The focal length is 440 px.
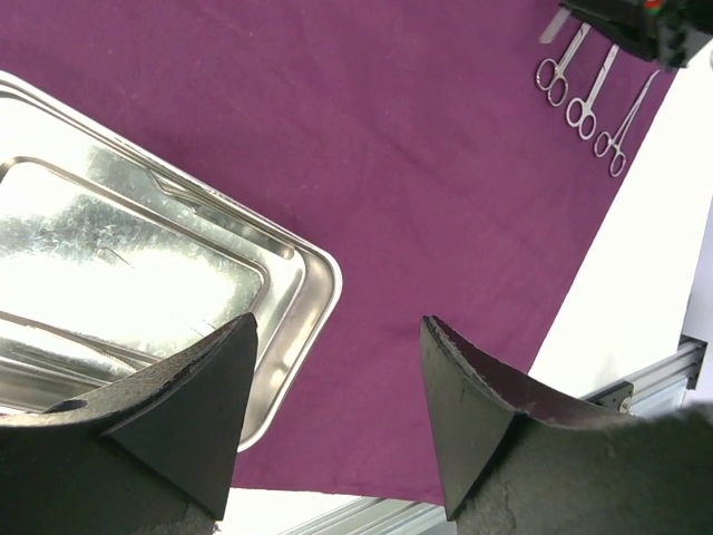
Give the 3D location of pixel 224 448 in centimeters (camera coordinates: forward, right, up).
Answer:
(11.2, -3.3, -4.5)

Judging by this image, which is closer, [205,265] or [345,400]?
[205,265]

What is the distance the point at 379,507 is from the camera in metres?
0.46

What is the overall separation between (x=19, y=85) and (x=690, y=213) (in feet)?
2.51

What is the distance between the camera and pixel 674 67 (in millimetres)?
324

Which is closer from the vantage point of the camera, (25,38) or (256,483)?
(25,38)

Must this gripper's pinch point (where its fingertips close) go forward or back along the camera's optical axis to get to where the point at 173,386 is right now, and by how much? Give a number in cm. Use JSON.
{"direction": "back", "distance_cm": 6.4}

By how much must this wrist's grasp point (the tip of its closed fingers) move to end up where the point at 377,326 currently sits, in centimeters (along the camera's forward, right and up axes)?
(23.8, 2.5, -3.0)

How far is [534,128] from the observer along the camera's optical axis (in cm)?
42.3

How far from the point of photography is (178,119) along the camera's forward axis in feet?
0.89

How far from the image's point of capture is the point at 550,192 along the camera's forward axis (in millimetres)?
458

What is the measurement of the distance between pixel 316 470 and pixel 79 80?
1.137 ft

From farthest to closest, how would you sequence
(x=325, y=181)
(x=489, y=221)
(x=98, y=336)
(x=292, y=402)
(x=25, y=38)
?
(x=489, y=221) → (x=292, y=402) → (x=325, y=181) → (x=98, y=336) → (x=25, y=38)

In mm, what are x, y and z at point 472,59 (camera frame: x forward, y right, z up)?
(368, 100, 180)

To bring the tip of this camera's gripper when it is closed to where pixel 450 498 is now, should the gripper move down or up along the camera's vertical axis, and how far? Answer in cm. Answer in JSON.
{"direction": "down", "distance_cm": 3.8}

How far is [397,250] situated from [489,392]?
0.983ft

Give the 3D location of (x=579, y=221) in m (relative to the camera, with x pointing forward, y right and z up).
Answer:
(0.496, 0.257, 0.058)

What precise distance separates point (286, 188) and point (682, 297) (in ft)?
2.22

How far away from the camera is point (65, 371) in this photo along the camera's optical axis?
0.27 m

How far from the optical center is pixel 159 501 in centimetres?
7.5

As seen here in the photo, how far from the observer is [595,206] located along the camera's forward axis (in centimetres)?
50.3

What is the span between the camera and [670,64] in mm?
322

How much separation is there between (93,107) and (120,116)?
0.047ft

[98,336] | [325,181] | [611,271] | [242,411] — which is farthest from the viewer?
[611,271]

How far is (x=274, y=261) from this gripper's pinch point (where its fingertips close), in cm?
18.8

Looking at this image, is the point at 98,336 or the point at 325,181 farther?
the point at 325,181

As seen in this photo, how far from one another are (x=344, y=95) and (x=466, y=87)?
0.12 meters
